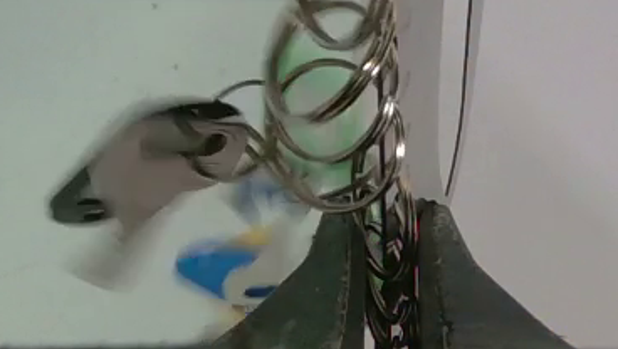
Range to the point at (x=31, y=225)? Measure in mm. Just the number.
450

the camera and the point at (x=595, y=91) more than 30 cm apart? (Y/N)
Y.

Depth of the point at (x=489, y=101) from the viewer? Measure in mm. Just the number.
661

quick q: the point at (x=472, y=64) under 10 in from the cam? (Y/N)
N.

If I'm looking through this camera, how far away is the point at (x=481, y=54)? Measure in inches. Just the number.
26.1

